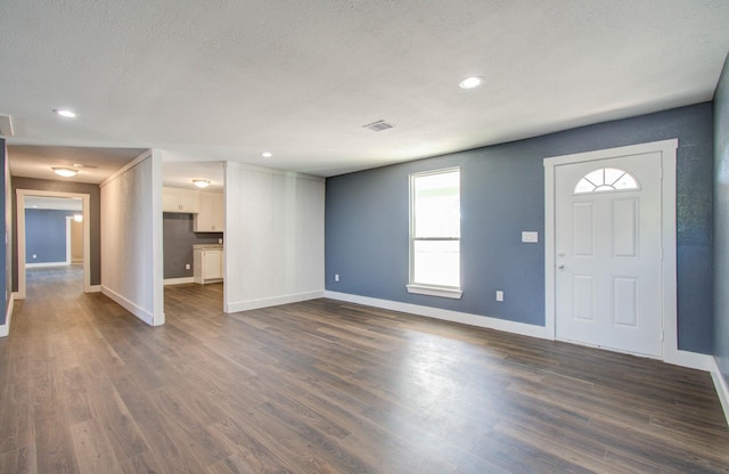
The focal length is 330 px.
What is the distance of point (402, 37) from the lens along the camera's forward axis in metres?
1.93

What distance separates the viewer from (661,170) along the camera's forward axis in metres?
3.13

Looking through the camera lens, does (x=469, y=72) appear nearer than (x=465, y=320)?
Yes

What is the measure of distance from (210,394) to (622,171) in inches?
169

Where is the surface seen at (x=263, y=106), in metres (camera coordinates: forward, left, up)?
(2.97, 0.90, 1.17)

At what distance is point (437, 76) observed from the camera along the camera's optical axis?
2420 millimetres

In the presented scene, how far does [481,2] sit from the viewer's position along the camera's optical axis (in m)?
1.65

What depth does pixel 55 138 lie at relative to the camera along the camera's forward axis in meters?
3.87

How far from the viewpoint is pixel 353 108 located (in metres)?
3.03

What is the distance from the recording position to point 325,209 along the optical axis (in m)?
6.59

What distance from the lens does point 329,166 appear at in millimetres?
5582

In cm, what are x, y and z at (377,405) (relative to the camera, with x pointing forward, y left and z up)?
(236, -9, -119)

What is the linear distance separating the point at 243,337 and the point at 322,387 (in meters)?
1.70

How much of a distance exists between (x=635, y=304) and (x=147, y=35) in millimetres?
4530

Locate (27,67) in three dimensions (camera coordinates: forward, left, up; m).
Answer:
(2.23, 2.26, 1.14)

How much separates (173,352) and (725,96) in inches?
200

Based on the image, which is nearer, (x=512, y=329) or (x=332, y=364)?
(x=332, y=364)

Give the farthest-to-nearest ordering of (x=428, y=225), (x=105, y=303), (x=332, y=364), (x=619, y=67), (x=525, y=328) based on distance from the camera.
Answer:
(x=105, y=303), (x=428, y=225), (x=525, y=328), (x=332, y=364), (x=619, y=67)

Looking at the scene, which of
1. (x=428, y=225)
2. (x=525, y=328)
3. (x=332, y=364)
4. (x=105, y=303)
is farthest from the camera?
(x=105, y=303)

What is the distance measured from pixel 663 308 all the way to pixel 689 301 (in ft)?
0.64

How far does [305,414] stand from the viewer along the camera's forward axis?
2.25 meters

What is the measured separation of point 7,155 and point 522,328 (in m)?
6.91

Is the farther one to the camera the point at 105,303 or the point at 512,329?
the point at 105,303
